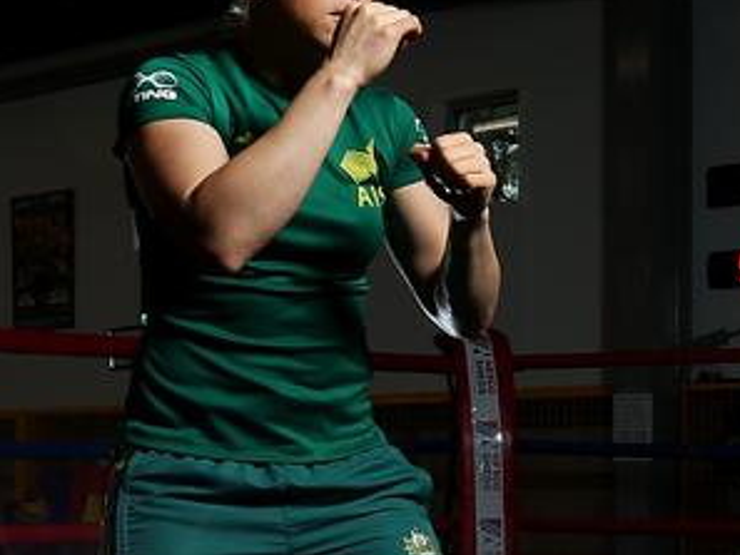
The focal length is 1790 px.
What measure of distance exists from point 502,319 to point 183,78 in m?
6.30

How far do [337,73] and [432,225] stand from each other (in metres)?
0.39

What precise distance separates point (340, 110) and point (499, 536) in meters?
2.96

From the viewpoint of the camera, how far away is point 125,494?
72.5 inches

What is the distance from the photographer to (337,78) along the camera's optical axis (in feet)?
5.56

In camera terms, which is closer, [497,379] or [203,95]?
[203,95]

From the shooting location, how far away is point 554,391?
7667 millimetres

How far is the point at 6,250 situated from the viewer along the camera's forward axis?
10.2m

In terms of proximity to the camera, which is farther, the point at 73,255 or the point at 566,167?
the point at 73,255

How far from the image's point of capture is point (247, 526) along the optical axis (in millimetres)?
1805

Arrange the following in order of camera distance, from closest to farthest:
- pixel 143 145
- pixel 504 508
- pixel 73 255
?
pixel 143 145 → pixel 504 508 → pixel 73 255

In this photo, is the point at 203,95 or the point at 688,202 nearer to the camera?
the point at 203,95

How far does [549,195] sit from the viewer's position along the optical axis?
797cm

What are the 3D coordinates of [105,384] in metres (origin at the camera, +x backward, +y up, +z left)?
(-9.50, -0.57, 1.41)

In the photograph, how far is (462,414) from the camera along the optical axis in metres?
4.46

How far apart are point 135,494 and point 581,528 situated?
326 centimetres

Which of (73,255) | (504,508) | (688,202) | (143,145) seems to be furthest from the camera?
(73,255)

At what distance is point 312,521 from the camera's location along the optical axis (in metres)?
1.83

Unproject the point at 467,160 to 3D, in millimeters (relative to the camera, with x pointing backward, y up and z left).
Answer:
(-1796, 116, -96)

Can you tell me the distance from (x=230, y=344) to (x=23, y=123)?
8.69 meters

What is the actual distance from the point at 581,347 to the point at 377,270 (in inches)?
49.8

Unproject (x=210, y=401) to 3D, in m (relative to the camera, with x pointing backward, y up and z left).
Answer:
(-1.83, -0.13, 0.16)

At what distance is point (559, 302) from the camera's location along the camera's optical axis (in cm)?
790
